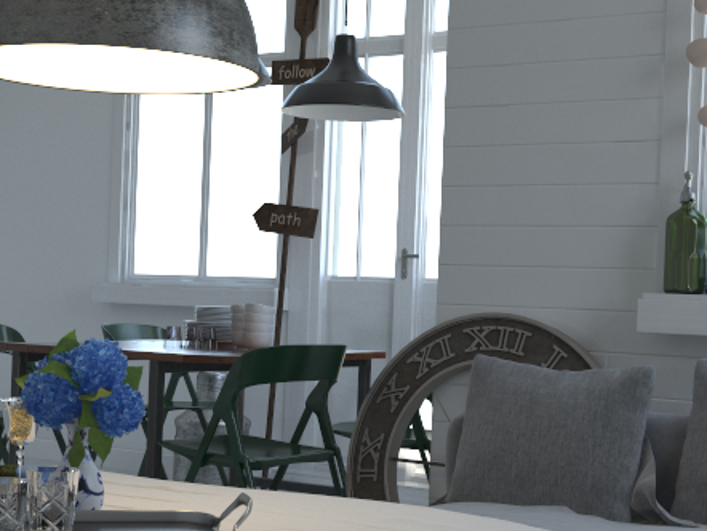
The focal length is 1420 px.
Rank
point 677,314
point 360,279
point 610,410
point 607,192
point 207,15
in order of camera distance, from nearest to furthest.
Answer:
point 207,15 → point 610,410 → point 677,314 → point 607,192 → point 360,279

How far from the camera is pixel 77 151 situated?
9.62 m

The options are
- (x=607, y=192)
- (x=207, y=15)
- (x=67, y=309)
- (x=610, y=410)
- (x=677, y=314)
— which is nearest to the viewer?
(x=207, y=15)

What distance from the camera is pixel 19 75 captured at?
298 cm

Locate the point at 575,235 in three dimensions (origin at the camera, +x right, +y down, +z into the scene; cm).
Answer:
(79, -10, 509)

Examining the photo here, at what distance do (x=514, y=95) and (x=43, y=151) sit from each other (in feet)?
17.4

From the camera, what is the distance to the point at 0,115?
1003 centimetres

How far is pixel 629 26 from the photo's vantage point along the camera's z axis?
501 cm

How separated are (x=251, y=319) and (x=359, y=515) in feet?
11.0

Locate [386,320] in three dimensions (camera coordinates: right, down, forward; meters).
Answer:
(0.19, 0.32, 8.30)

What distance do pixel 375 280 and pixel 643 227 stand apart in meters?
3.53

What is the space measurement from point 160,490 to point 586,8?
2679 millimetres

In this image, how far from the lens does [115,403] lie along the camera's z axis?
2675 mm

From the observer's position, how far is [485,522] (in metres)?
2.91

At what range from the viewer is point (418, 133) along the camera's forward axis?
8160 mm

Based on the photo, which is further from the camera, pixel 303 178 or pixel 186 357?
pixel 303 178

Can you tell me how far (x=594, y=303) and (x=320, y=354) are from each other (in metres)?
1.05

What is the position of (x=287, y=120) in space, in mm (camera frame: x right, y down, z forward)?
(-405, -878, 8673)

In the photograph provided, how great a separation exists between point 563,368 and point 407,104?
350 cm

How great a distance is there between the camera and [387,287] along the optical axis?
8302 mm

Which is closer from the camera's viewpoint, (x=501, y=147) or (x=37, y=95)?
(x=501, y=147)

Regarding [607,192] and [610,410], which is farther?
[607,192]

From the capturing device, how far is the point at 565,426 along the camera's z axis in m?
4.37
